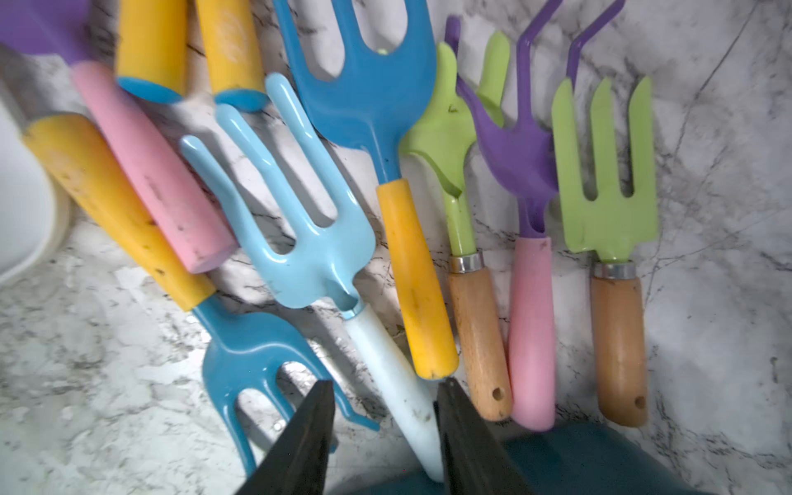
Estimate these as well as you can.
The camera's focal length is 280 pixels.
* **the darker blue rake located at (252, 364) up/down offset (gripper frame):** Down: 3.9 centimetres
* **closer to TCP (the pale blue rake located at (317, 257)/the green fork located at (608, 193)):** The pale blue rake
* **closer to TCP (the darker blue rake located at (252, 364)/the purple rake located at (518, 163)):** The darker blue rake
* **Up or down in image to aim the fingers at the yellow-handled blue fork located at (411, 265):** Up
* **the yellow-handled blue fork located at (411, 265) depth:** 14.7 centimetres
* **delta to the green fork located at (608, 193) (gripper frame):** Right: 12.8 centimetres, up: 3.9 centimetres, forward: 9.4 centimetres
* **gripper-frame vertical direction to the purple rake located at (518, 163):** Up
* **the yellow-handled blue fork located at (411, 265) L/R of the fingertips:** Right
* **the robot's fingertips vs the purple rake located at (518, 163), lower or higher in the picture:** Lower
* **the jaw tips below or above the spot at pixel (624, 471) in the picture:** Above
